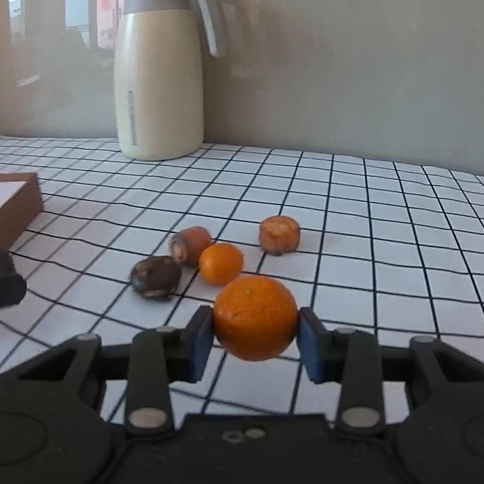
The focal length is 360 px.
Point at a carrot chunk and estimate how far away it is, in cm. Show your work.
Position in the image: (278, 234)
Endpoints: (258, 235), (300, 235)
Size in the image = 300 − 258 = 42 px
Physical size ≈ 3.6 cm
Distance = focal length × physical size / size in the image = 360 × 3.6 / 42 = 30.9 cm
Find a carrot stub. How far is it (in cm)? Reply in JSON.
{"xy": [191, 245], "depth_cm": 28.0}
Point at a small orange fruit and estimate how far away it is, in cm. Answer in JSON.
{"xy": [220, 264], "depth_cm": 26.2}
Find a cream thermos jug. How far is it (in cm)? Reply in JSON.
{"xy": [158, 70], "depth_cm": 43.7}
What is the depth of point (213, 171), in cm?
47.0
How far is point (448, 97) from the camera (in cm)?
46.2
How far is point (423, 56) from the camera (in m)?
0.444
